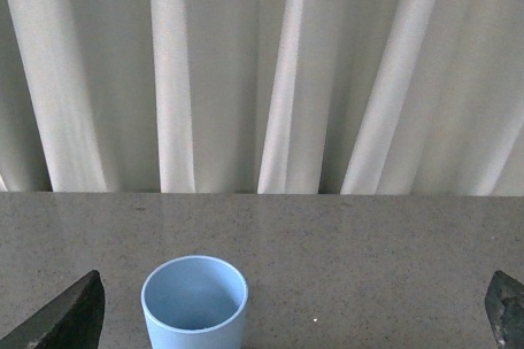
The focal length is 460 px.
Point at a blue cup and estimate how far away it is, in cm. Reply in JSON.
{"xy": [195, 294], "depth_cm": 38.3}
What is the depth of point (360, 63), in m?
0.56
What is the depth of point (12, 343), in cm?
7.4
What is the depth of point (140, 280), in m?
0.49
